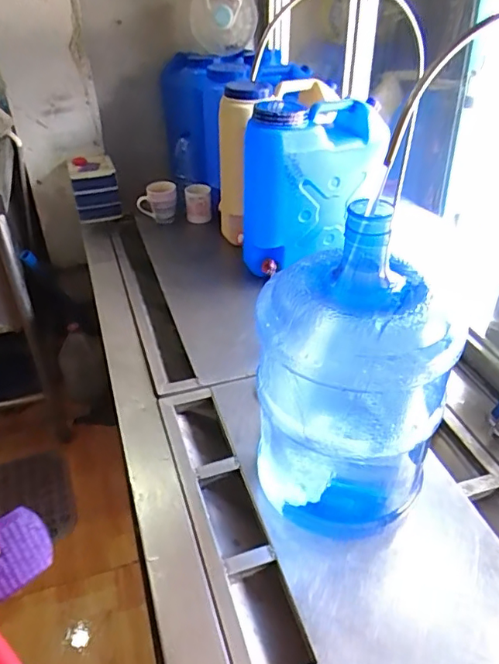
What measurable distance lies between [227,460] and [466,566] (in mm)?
396

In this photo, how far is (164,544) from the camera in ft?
2.58

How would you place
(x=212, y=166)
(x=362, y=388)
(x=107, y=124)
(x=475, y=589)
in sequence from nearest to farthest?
(x=362, y=388) < (x=475, y=589) < (x=212, y=166) < (x=107, y=124)

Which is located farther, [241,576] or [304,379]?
[241,576]

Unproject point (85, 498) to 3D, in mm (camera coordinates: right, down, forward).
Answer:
(-471, 478, 1524)

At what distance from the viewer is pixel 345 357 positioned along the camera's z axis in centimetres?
59.2

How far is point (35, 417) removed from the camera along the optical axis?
172.4cm

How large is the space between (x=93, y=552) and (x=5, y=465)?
39.8cm

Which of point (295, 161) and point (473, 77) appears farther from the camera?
point (473, 77)

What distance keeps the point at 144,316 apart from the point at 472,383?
73.9cm

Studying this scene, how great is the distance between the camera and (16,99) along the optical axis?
1484 millimetres

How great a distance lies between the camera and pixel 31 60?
4.697 ft

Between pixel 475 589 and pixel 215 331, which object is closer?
pixel 475 589

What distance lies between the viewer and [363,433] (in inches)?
25.72

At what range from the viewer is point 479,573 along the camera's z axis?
0.75 metres

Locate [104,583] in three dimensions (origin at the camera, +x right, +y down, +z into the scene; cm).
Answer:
(-37.3, 64.8, 136.1)

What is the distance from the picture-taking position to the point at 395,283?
639mm

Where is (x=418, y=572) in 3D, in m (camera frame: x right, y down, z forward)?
(0.241, 0.342, 0.754)

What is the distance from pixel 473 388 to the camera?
3.600 ft

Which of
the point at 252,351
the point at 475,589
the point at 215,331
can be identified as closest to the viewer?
the point at 475,589

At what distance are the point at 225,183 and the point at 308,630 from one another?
1.09 meters

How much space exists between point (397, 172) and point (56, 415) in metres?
1.30

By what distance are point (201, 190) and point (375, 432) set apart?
41.96 inches
